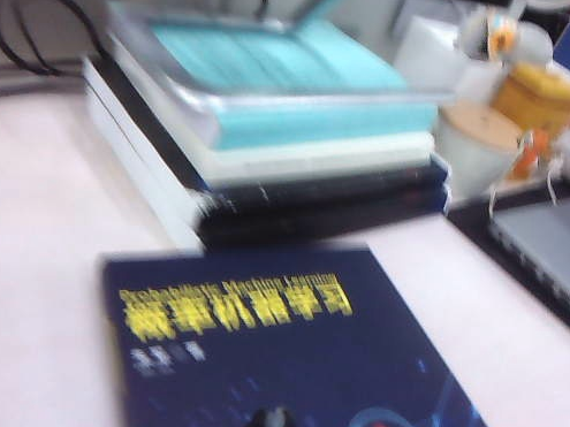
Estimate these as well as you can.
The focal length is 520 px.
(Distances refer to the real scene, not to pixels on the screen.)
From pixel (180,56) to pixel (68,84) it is 0.16 m.
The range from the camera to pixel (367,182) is 0.45 m.
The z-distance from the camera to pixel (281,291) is 0.35 m.
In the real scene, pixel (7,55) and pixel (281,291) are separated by 0.32 m, point to point.
